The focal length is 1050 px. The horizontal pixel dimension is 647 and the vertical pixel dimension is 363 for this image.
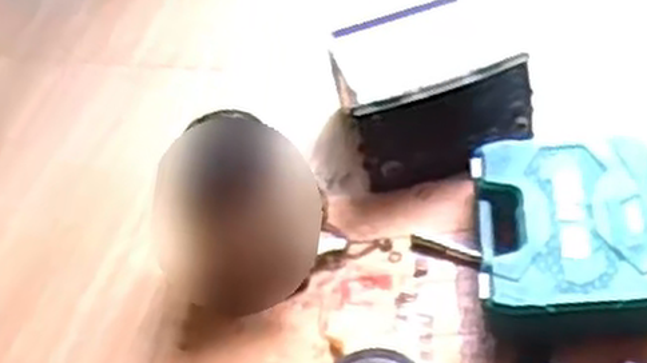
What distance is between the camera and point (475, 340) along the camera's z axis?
41.86 inches

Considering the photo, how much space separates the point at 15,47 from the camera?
1.66 meters

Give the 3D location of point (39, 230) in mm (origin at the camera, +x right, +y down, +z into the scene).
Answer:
(-339, 62, 1327)

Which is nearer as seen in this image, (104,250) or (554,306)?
(554,306)

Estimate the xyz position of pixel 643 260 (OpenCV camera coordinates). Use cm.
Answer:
(31.9, 7.8, 101.8)

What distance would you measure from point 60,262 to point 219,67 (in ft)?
1.18

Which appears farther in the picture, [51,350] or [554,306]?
[51,350]

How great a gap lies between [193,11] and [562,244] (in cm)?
73.0

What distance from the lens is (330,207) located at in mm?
1230

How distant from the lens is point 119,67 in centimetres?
154.3

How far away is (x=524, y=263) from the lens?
103.4cm

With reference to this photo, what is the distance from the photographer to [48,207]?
1.35m

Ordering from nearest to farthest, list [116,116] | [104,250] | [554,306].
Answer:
[554,306] → [104,250] → [116,116]

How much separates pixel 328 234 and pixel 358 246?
3.8cm

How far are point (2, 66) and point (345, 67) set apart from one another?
57.5 cm

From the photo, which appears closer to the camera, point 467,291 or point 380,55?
point 467,291

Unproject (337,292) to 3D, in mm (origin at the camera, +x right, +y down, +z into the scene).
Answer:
(16, 122, 1152)

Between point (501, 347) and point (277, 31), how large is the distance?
0.61 m

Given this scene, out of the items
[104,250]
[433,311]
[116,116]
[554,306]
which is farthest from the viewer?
[116,116]

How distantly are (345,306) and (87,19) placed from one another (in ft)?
2.44

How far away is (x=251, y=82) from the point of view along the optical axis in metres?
1.43

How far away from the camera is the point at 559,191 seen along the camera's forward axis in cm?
109.9

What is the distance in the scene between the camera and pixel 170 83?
4.820ft
